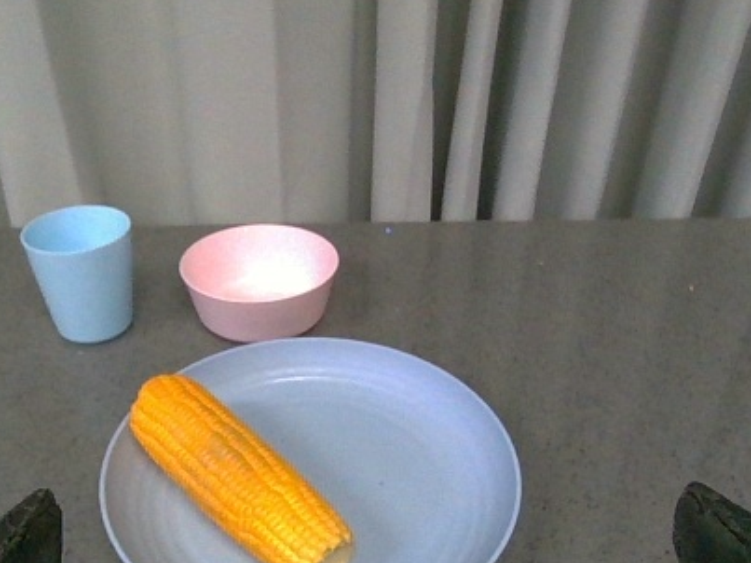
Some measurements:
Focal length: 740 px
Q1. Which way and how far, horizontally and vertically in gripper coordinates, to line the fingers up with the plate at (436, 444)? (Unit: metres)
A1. 0.070 metres right and 0.206 metres down

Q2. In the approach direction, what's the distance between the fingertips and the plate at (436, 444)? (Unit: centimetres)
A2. Approximately 27.7 centimetres

